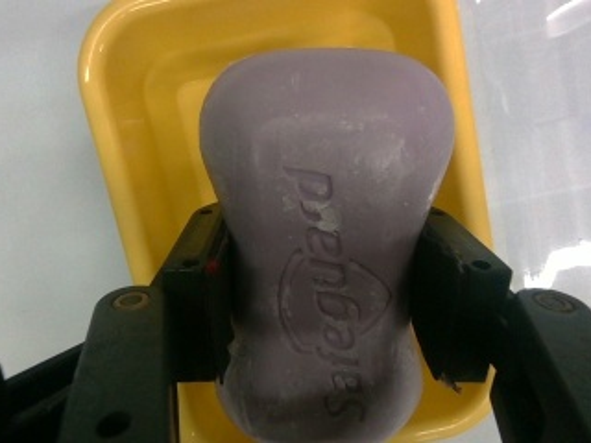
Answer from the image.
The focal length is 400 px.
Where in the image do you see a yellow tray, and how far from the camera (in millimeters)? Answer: <111, 111>, 94 mm
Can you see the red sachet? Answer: No
